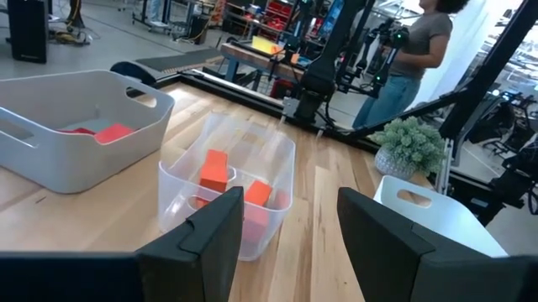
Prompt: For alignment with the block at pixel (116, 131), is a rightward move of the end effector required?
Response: no

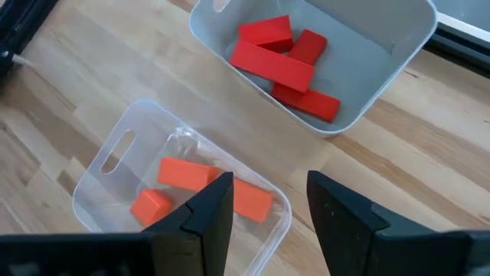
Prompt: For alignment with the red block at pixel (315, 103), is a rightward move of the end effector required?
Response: yes

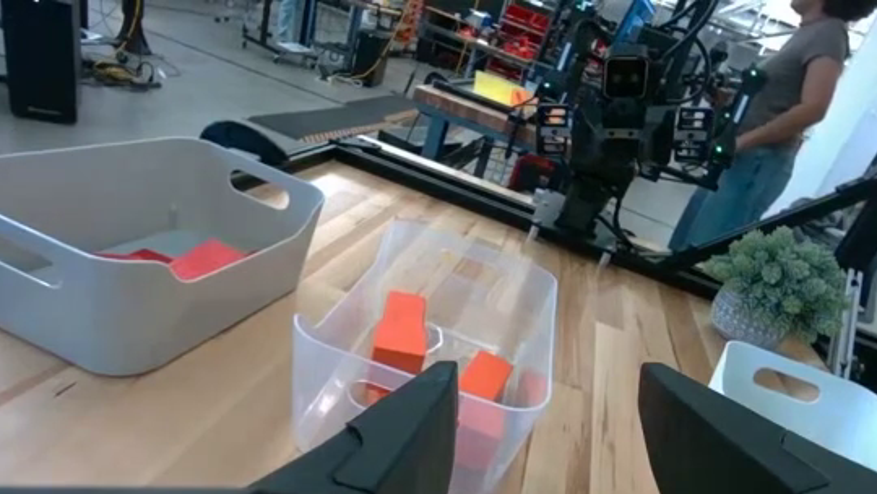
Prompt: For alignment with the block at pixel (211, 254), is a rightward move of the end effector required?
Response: no

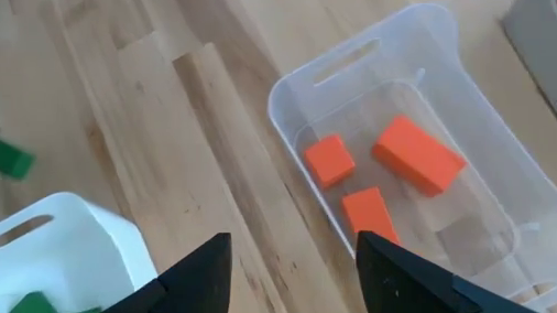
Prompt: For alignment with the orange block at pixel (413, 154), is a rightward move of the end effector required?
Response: yes

